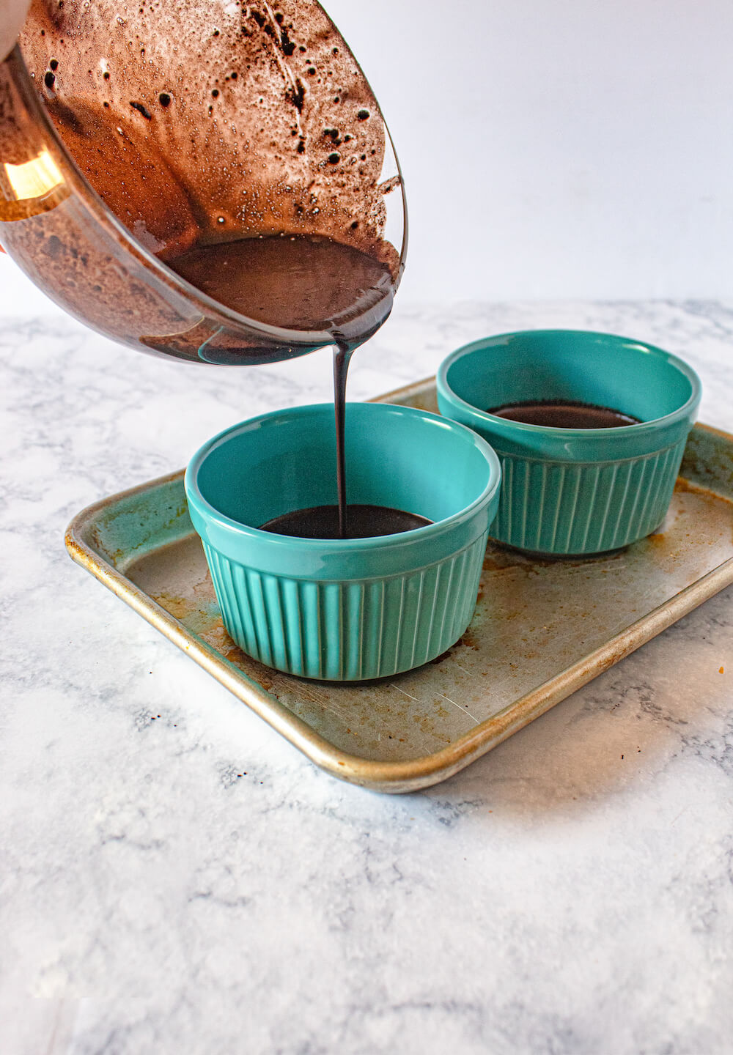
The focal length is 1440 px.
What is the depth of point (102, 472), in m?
0.63
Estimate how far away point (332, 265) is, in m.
0.52
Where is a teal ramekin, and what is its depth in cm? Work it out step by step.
Pixel: (345, 576)
Opposite edges: (201, 538), (485, 536)
Size in pixels = sqrt((485 - 201)^2 + (538 - 536)^2) = 284 px
Physical size ≈ 9.4 cm
Depth = focal length * physical size / size in pixels = 1440 * 9.4 / 284 = 47.7 cm
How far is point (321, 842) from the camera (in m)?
0.43
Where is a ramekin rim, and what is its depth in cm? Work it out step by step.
Pixel: (342, 543)
Opposite edges: (187, 489), (498, 486)
Size in pixels = sqrt((498 - 187)^2 + (489 - 486)^2) = 311 px
Physical size ≈ 9.9 cm
Depth = focal length * physical size / size in pixels = 1440 * 9.9 / 311 = 45.8 cm
